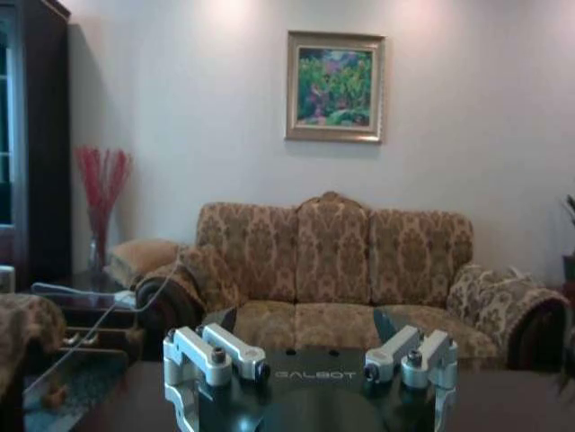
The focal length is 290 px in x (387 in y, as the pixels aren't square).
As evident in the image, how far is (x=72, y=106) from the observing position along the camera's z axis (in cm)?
241.5

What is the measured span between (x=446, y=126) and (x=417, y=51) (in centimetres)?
51.1

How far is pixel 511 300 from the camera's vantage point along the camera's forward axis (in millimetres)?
1526

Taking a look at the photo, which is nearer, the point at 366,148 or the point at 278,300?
the point at 278,300

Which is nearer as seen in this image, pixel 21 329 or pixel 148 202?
pixel 21 329

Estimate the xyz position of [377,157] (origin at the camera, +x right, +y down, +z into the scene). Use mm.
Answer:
(708, -363, 2377)

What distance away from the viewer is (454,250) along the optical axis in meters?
2.048

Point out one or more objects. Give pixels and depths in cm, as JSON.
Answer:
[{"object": "table", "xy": [503, 401], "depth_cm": 92.8}]

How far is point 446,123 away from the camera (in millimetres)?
2352

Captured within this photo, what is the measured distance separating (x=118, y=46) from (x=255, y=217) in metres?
1.602

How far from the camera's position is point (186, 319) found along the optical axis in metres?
1.526

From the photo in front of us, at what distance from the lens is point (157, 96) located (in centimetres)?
239.5

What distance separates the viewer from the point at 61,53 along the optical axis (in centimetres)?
229.2

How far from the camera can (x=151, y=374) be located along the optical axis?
1.035 metres

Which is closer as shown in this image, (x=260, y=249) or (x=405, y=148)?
(x=260, y=249)

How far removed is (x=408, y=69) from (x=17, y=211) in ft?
9.786

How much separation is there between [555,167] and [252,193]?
2470 mm

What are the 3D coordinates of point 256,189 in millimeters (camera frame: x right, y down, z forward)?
(-280, -166, 2389)
